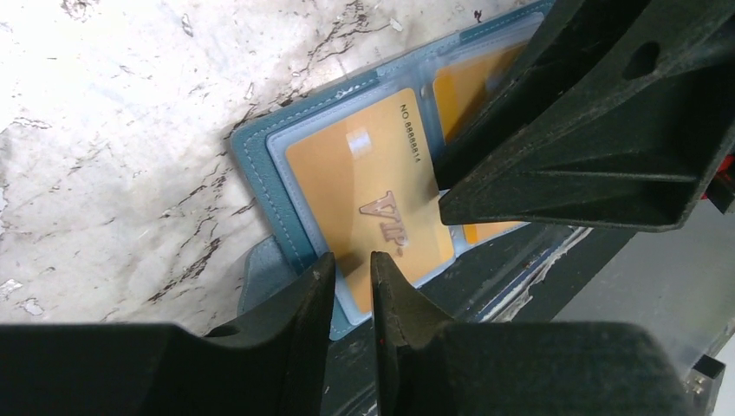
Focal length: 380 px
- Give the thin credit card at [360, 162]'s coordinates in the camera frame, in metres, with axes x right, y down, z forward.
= -0.004, -0.019, 0.142
